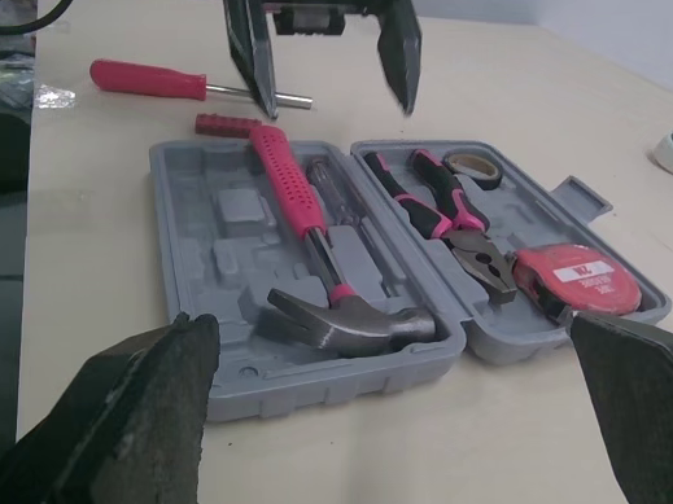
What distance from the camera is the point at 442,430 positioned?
195 millimetres

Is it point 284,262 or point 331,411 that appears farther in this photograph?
point 284,262

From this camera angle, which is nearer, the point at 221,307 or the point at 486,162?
the point at 221,307

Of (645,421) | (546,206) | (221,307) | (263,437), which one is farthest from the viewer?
(546,206)

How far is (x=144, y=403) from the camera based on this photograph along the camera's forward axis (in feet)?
0.21

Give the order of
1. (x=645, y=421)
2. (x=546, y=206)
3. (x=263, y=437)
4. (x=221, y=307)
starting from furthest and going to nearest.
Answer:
(x=546, y=206)
(x=221, y=307)
(x=263, y=437)
(x=645, y=421)

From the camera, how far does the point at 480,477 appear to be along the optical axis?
0.592 feet

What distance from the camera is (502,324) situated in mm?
242

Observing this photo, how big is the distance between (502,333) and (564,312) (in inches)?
1.95

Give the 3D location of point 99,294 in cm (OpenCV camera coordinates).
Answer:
(-10.3, 1.9, 22.7)

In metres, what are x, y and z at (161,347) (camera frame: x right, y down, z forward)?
(-0.025, 0.014, 0.074)

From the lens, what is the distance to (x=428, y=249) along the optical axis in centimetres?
26.9

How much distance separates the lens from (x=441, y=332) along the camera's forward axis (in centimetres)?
22.2

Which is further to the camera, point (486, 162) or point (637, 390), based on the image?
point (486, 162)

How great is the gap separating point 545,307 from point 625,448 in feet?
0.62

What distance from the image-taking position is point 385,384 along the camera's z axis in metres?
0.20

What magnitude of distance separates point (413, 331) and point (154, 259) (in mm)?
129

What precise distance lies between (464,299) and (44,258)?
0.20 m

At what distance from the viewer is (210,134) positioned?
37.6 cm

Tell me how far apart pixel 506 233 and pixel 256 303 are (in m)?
0.17

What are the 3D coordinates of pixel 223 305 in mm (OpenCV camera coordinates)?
(-48, 23, 219)

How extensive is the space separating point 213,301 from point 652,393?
17.9 cm

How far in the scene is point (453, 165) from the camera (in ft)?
1.21
